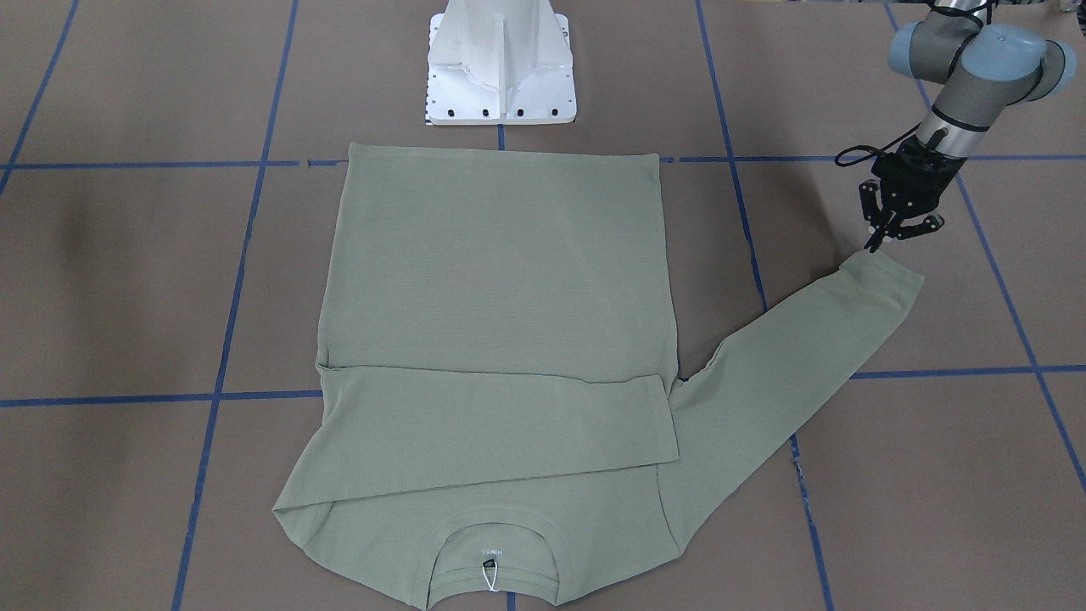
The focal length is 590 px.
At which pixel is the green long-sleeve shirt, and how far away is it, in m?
(509, 421), 0.808 m
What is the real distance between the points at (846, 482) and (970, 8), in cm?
68.1
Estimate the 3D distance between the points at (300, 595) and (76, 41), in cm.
106.6
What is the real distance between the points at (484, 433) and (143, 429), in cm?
45.5
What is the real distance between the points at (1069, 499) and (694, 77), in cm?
87.9
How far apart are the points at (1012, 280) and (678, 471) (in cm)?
65.5
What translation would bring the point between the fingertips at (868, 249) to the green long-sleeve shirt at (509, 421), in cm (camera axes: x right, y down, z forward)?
-56.4, 25.1, -12.5
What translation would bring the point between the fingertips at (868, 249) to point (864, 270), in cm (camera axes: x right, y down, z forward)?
-0.3, 3.4, 0.4
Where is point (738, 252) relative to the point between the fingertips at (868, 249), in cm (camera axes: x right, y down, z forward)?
-20.3, 0.4, 1.1
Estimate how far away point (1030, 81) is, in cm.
72.0
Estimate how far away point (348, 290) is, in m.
0.88
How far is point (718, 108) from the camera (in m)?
1.07
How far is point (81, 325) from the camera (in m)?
0.84
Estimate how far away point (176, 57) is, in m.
1.07
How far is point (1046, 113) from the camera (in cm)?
111.1
